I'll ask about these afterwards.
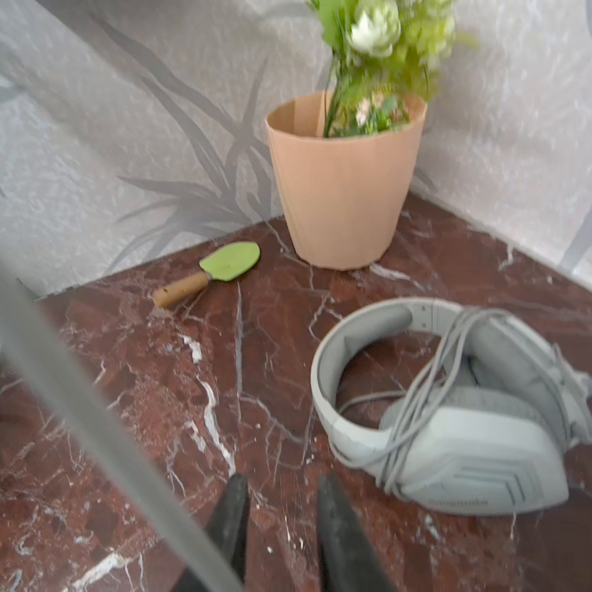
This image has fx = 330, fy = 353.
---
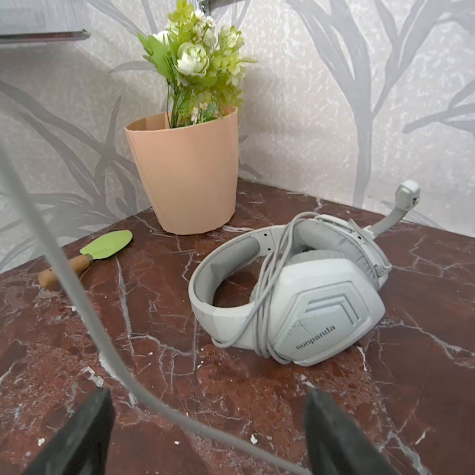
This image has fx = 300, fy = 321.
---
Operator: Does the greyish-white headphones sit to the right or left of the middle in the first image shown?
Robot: right
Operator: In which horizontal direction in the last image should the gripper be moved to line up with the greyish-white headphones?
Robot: right
